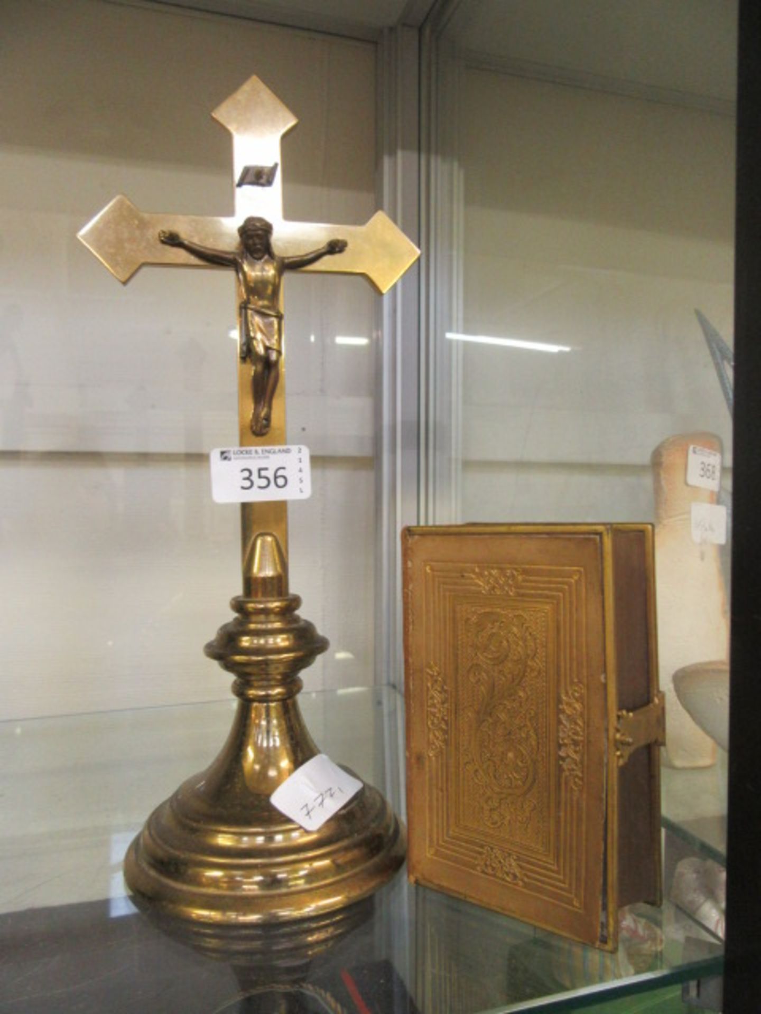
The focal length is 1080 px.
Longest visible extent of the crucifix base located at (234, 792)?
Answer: Looks like 15 cm.
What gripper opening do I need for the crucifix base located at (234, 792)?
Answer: Somewhere near 9 cm.
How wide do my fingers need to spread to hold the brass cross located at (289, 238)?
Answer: 12 cm, roughly.
